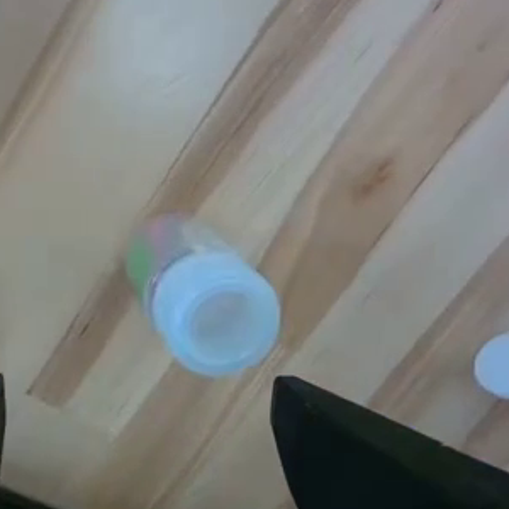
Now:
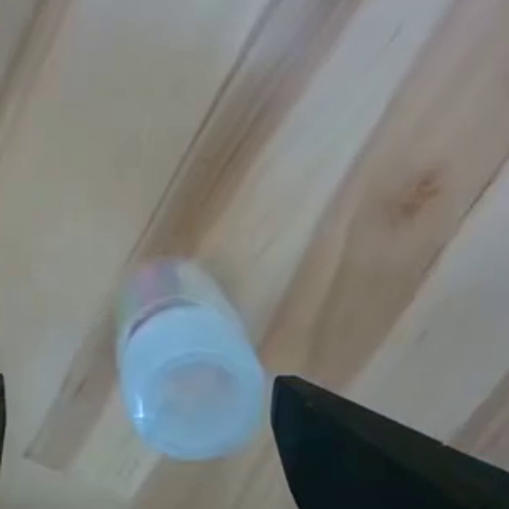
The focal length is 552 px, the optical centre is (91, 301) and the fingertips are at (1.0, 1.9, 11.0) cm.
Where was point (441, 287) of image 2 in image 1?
[384, 259]
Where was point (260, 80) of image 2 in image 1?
[261, 75]
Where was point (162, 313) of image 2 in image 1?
[187, 256]
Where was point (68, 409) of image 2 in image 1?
[72, 349]
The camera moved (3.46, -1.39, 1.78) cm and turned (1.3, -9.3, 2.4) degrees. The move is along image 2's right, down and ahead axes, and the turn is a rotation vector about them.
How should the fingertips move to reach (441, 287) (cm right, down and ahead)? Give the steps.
In image 1: (384, 259)
Lens distortion: small
Without the rotation = (384, 259) rotated by (-1.3, 9.3, -2.4) degrees = (508, 252)
Parallax in x = 508 - 441 = 67 px
Pixels from centre = 508 - 91 = 417 px
Depth = (focal length * move right - pixels from centre * move ahead) / parallax = (552 * 3.46 - 417 * 1.78) / 67 = (1909.92 - 742.26) / 67 = 1167.66 / 67 = 17.4 cm
Right of the camera = (x - centre x) * depth / focal length = (441 - 91) * 17.4 / 552 = 11.0 cm
Down from the camera = (y - centre y) * depth / focal length = (287 - 301) * 17.4 / 552 = -0.4 cm
From the fingertips = (right, down, depth) - fingertips = (11.0, -0.4, 17.4) - (1.0, 1.9, 11.0) = (10.0, -2.3, 6.4) cm
Between the fingers? no
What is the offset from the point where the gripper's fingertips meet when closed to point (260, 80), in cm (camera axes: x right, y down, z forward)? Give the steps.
In image 1: (261, 75)
Lens distortion: small
Without the rotation = (261, 75) rotated by (-1.3, 9.3, -2.4) degrees = (353, 66)
Parallax in x = 353 - 260 = 93 px
Pixels from centre = 353 - 91 = 262 px
Depth = (focal length * move right - pixels from centre * move ahead) / parallax = (552 * 3.46 - 262 * 1.78) / 93 = (1909.92 - 466.36) / 93 = 1443.56 / 93 = 15.5 cm
Right of the camera = (x - centre x) * depth / focal length = (260 - 91) * 15.5 / 552 = 4.7 cm
Down from the camera = (y - centre y) * depth / focal length = (80 - 301) * 15.5 / 552 = -6.2 cm
From the fingertips = (right, down, depth) - fingertips = (4.7, -6.2, 15.5) - (1.0, 1.9, 11.0) = (3.7, -8.1, 4.5) cm
Between the fingers? no
